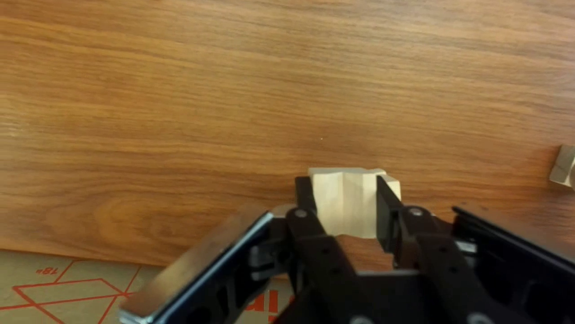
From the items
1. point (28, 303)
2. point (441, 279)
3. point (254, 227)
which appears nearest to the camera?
point (441, 279)

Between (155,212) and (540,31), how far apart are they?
1.013 ft

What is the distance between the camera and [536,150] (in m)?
0.248

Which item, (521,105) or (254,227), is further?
(521,105)

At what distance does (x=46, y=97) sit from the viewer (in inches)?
9.13

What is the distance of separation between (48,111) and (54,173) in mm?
45

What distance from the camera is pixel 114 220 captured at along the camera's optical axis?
0.808 ft

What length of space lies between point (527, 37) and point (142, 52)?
27.2 cm

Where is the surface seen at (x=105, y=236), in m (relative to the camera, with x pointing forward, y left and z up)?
(0.248, 0.138, -0.055)

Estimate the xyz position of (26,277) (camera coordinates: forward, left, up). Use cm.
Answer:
(24.6, 19.6, -8.5)

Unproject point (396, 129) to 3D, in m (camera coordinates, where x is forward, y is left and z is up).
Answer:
(0.243, -0.080, 0.025)

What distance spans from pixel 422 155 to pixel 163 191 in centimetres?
19.4

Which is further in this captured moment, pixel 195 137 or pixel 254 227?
pixel 195 137

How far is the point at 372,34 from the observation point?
232mm

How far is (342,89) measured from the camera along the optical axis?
9.36 inches

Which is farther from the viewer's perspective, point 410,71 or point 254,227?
point 410,71

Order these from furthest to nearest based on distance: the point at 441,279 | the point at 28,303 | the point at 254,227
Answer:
the point at 28,303
the point at 254,227
the point at 441,279

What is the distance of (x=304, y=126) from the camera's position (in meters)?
0.241

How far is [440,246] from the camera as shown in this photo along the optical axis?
9.7 centimetres

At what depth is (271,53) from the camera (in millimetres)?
232

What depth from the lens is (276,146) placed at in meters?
0.242

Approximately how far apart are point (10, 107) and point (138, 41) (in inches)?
4.04

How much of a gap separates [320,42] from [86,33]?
6.33 inches
